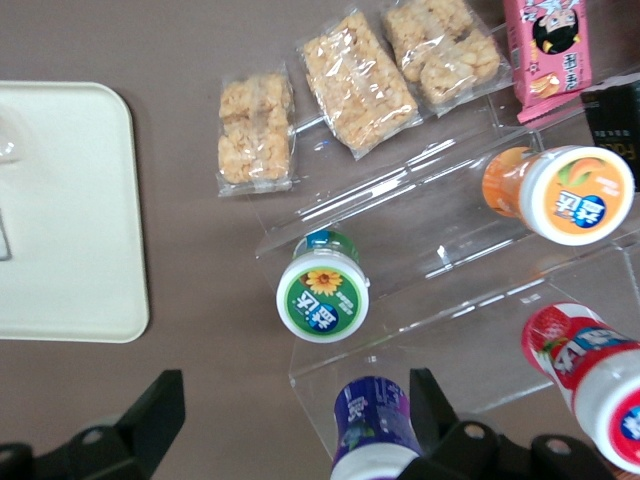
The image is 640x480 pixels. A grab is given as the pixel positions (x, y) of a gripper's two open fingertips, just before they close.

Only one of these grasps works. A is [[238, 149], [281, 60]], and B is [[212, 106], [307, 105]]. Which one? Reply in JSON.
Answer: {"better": "B", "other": "finger_hits_object"}

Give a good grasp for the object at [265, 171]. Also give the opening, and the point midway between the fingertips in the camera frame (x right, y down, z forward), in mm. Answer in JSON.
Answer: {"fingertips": [[212, 134], [305, 127]], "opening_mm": 86, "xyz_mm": [-60, -99, 347]}

